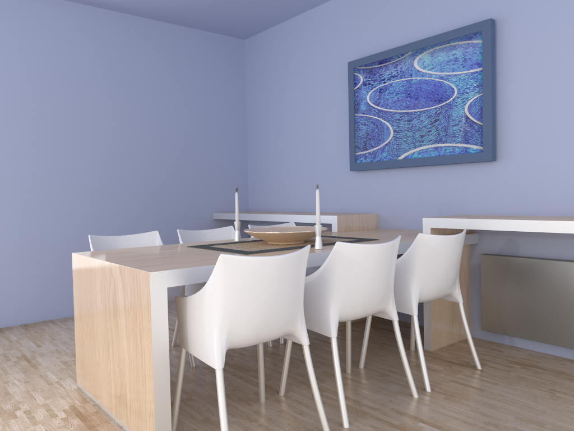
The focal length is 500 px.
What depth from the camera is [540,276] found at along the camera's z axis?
297 centimetres

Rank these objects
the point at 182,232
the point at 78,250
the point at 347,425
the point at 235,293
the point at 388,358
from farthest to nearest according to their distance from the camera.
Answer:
1. the point at 78,250
2. the point at 182,232
3. the point at 388,358
4. the point at 347,425
5. the point at 235,293

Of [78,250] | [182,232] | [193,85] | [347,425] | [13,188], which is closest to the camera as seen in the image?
[347,425]

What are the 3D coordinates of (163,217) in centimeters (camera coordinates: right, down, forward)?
(-120, 2, 482)

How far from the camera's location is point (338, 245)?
7.13 feet

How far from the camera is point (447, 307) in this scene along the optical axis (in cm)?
324

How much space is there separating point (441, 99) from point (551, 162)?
0.85 metres

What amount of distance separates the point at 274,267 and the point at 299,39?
3.37 m

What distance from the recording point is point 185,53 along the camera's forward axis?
494 cm

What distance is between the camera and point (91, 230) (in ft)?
14.4

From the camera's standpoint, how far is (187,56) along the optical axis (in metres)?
4.95

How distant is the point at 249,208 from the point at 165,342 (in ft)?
11.7

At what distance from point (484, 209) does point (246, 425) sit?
2110 mm

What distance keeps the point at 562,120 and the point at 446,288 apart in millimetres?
1226

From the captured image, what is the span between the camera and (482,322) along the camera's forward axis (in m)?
3.27

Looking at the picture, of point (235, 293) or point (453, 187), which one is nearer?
point (235, 293)

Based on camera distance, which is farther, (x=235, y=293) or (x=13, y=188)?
(x=13, y=188)

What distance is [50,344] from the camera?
136 inches

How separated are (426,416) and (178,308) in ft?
3.92

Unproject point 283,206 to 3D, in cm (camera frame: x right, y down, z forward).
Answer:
(-4, -9, 498)

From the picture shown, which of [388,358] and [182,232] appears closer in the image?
[388,358]

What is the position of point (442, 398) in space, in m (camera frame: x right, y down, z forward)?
(0.76, 0.89, 2.41)

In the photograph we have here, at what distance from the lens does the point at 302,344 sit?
210cm
